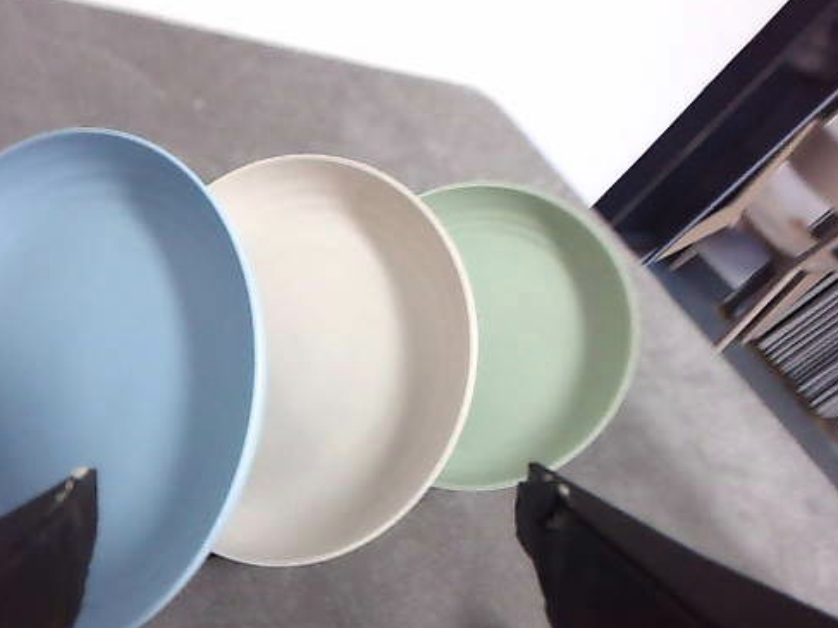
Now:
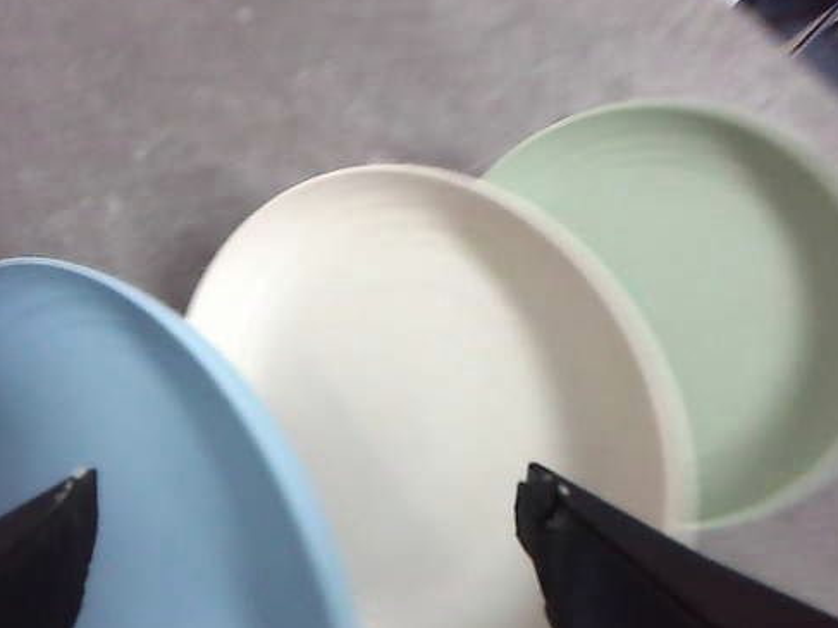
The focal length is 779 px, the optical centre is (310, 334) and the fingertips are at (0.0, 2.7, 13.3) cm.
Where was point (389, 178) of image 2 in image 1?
[316, 170]
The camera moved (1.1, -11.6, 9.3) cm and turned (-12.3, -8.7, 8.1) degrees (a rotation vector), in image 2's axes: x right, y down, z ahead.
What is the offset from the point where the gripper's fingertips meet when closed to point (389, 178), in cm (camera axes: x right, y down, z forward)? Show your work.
In image 1: (316, 170)
Lens distortion: small
Without the rotation = (316, 170) rotated by (12.3, 8.7, -8.1) degrees = (402, -26)
Parallax in y = -26 - 178 = -204 px
Pixels from centre = -26 - 334 = -360 px
Depth = (focal length · move down - pixels from centre · move ahead) / parallax = (779 · (-11.6) - (-360) · 9.3) / (-204) = (-9036.4 - (-3348)) / (-204) = -5688.4 / (-204) = 27.9 cm
Right of the camera = (x - centre x) · depth / focal length = (389 - 310) · 27.9 / 779 = 2.8 cm
Down from the camera = (y - centre y) · depth / focal length = (178 - 334) · 27.9 / 779 = -5.6 cm
Offset = (right, down, depth) - fingertips = (2.8, -5.6, 27.9) - (0.0, 2.7, 13.3) = (2.8, -8.3, 14.6) cm
Is that point where the fingertips would close? no
